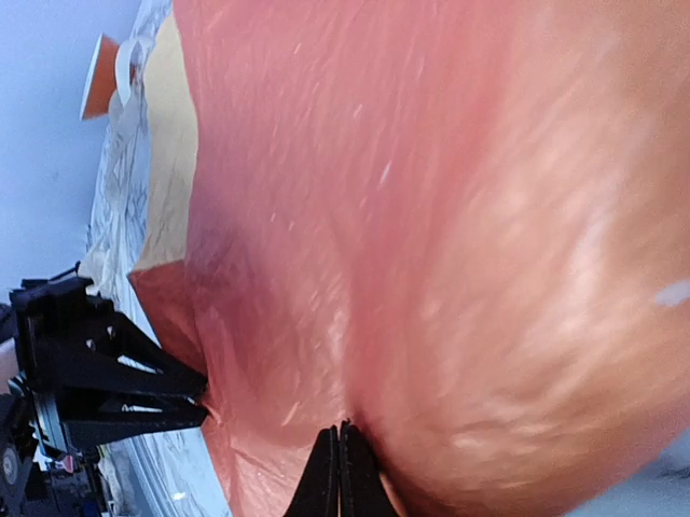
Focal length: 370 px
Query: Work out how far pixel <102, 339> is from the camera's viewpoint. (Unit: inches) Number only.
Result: 7
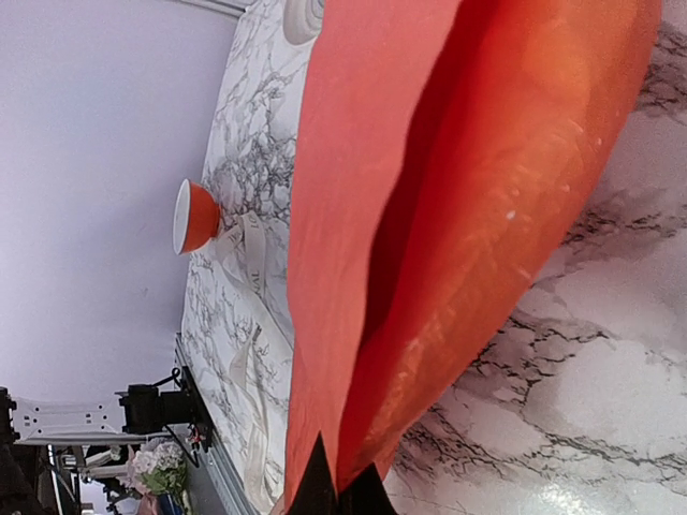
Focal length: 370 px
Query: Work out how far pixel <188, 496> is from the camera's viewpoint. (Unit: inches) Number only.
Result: 28
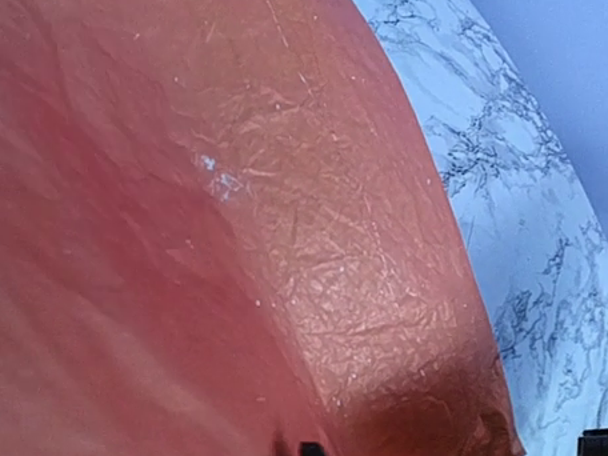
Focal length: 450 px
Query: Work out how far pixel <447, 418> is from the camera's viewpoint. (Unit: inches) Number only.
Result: 8
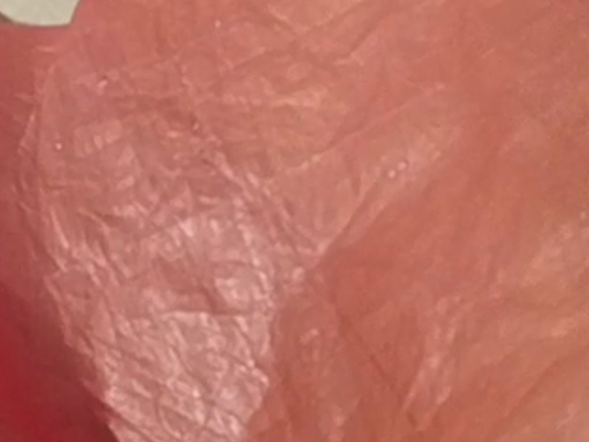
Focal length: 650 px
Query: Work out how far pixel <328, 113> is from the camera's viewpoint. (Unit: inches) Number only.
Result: 4
